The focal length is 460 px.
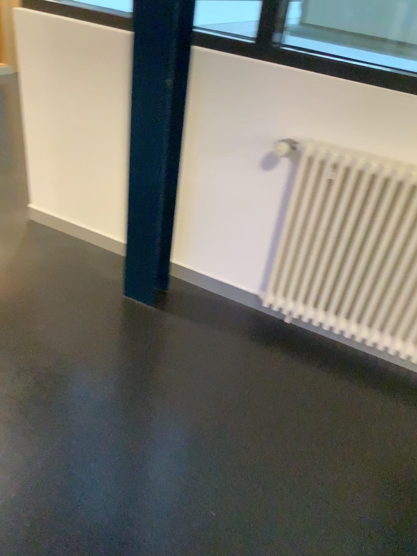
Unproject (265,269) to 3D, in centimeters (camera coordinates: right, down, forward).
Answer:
(26, -1, 210)

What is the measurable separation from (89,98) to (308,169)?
1.08 meters

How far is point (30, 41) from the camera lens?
6.90 ft

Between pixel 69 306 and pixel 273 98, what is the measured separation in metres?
1.21

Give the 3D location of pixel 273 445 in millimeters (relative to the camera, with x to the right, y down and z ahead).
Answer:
(227, 596, 1586)

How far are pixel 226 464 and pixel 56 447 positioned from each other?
1.79ft

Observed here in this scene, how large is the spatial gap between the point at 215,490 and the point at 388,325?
948 mm

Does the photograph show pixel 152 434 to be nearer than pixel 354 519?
No

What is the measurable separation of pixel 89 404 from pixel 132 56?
1330mm

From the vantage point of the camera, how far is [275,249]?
2.00m

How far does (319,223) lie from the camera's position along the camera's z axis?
1.81m

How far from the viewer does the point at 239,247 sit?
6.96 ft

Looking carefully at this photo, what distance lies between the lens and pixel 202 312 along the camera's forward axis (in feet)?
7.01

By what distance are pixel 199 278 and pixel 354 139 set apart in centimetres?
100

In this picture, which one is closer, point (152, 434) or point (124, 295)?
point (152, 434)

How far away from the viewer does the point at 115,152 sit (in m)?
2.20

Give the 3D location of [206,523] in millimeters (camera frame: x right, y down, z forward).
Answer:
(-4, 726, 1331)

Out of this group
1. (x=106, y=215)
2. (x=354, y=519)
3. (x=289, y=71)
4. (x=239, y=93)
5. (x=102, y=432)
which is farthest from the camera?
(x=106, y=215)

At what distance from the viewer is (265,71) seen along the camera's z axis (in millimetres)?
1696

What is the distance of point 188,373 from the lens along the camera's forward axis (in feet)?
5.92

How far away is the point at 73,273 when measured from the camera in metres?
2.25

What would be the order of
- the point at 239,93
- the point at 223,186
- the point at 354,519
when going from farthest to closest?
the point at 223,186
the point at 239,93
the point at 354,519

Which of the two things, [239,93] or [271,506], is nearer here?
[271,506]
